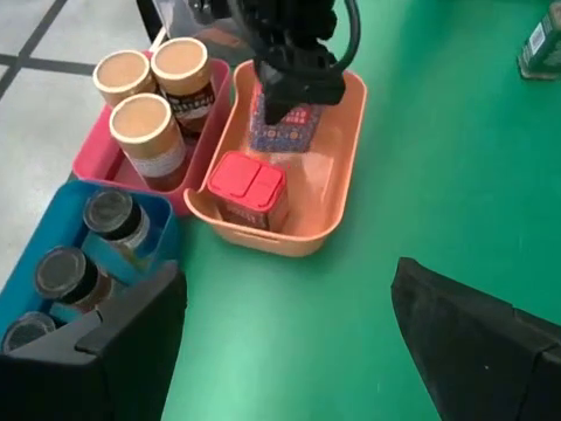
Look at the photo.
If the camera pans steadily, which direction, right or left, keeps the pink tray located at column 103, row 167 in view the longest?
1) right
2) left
2

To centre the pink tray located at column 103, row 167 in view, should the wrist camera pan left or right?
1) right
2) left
2

